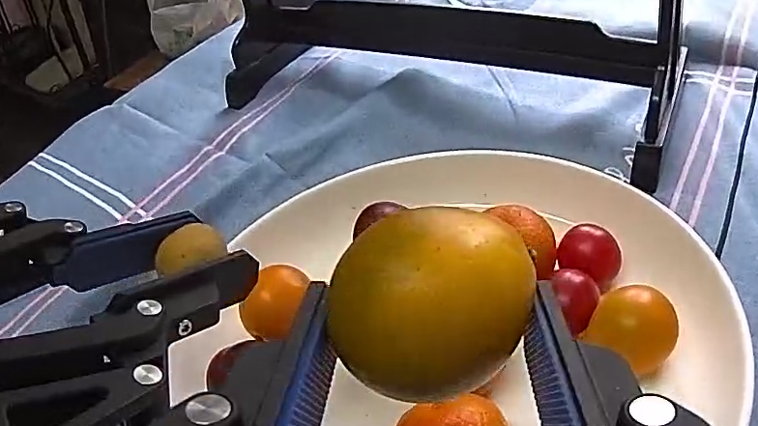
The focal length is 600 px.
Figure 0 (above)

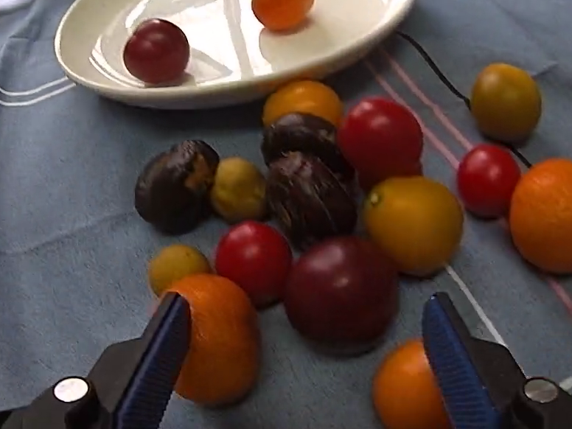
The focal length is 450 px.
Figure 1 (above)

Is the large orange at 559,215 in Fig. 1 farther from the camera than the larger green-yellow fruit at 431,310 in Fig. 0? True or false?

true

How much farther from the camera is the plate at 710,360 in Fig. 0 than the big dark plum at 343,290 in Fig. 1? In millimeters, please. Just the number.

72

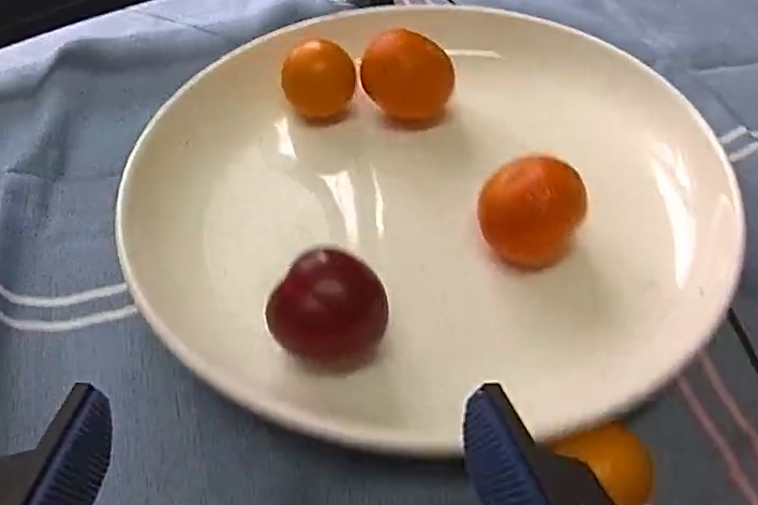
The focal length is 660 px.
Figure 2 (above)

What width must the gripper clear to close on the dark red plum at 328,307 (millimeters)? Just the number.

38

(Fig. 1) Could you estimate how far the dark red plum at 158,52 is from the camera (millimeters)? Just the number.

237

